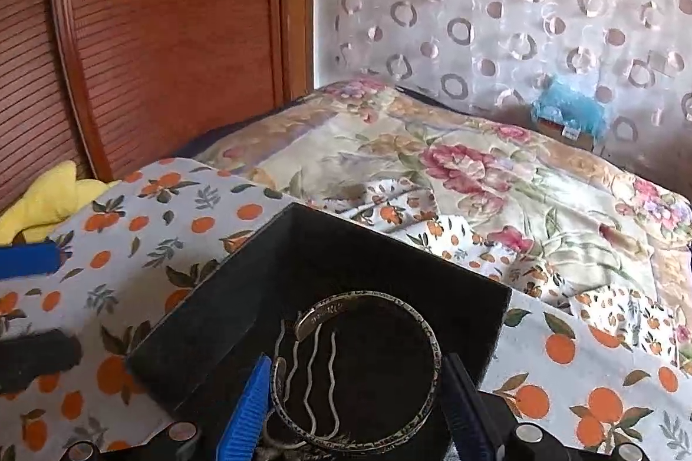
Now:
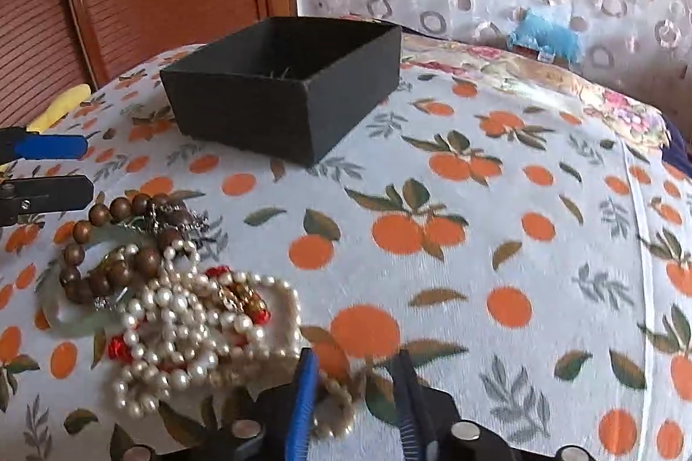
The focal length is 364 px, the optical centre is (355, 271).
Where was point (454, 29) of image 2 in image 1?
[476, 94]
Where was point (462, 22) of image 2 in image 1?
[484, 87]
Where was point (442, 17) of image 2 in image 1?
[464, 81]
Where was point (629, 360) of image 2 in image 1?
out of view
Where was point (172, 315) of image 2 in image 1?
out of view
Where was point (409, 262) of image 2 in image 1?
out of view
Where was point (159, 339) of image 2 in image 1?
out of view
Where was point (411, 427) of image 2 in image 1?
on the gripper
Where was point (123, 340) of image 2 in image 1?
out of view
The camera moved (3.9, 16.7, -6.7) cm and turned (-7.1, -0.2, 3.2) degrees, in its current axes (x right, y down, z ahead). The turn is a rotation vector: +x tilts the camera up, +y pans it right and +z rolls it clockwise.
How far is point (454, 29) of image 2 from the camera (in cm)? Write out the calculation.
Same point in image 1: (476, 94)
Lens distortion: too large to triangulate
Depth by eye ≈ 162.4 cm
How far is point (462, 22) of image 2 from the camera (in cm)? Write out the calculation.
Same point in image 1: (484, 87)
Lens distortion: too large to triangulate
Depth by eye ≈ 156.9 cm
